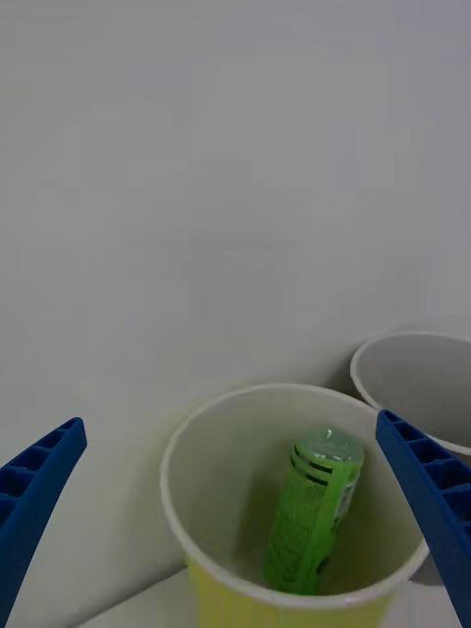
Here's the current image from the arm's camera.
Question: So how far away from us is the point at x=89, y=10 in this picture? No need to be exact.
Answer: The camera's distance to the point at x=89, y=10 comes out to 0.23 m.

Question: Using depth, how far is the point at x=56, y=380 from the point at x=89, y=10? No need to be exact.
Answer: From the point at x=56, y=380 to the point at x=89, y=10 it is 0.25 m.

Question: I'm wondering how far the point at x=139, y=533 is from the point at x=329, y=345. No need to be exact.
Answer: The point at x=329, y=345 and the point at x=139, y=533 are 0.29 m apart.

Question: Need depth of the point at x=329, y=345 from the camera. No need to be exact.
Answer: From where the picture was taken, the point at x=329, y=345 is about 0.45 m away.

